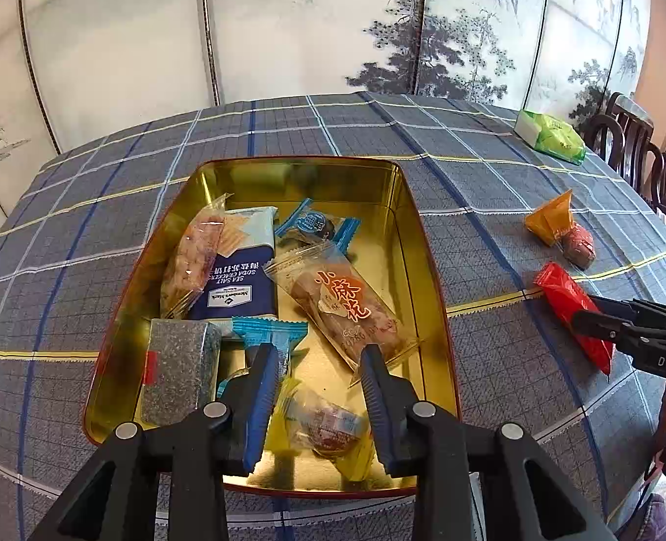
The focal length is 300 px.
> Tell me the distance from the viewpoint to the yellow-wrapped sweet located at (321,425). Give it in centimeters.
approx. 12.6 cm
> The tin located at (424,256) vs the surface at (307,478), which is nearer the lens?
the surface at (307,478)
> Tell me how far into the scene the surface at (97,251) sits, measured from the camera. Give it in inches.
approx. 9.2 in
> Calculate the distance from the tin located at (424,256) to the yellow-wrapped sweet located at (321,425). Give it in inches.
approx. 4.4 in
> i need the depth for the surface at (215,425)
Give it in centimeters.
approx. 7.0 cm
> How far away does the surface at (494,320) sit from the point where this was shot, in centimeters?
approx. 20.1 cm
